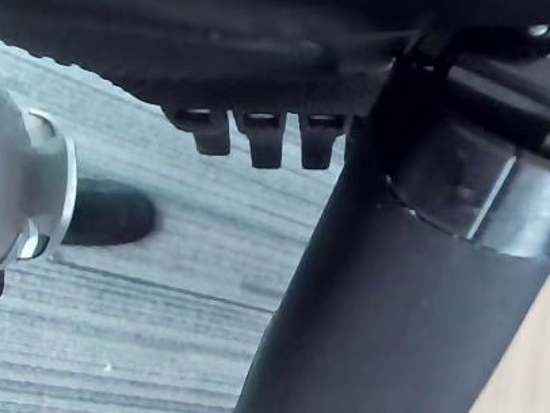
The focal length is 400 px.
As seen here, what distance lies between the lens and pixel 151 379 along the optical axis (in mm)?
469

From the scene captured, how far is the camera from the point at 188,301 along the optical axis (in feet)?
1.61

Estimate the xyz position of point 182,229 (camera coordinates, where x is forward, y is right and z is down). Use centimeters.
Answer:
(49.7, -10.8, 2.8)

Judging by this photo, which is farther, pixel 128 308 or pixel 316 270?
pixel 128 308

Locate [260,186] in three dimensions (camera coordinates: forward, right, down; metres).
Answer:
(0.531, -0.018, -0.026)

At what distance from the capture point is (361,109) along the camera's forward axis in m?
0.08

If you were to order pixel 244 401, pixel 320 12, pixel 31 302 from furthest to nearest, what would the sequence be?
pixel 31 302, pixel 244 401, pixel 320 12

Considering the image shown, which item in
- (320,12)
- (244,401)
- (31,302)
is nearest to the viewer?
(320,12)

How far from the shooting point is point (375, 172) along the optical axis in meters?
0.05

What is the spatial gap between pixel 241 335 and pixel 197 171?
8.20 inches

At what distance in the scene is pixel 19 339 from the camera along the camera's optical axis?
1.443ft

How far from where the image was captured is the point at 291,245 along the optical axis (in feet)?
1.76

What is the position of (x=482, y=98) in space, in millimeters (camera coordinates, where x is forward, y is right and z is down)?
(48, 25, -13)

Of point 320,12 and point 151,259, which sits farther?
point 151,259

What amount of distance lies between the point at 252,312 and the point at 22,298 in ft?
0.78

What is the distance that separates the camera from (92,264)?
1.527ft

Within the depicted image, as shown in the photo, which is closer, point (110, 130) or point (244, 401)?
point (244, 401)

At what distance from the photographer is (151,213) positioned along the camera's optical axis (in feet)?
1.59

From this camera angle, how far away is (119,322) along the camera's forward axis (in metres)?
0.47

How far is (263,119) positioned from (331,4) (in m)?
0.07

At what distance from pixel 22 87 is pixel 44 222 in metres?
0.29

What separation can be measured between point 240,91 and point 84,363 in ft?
1.52

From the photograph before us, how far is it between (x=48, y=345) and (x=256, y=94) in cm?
46.4
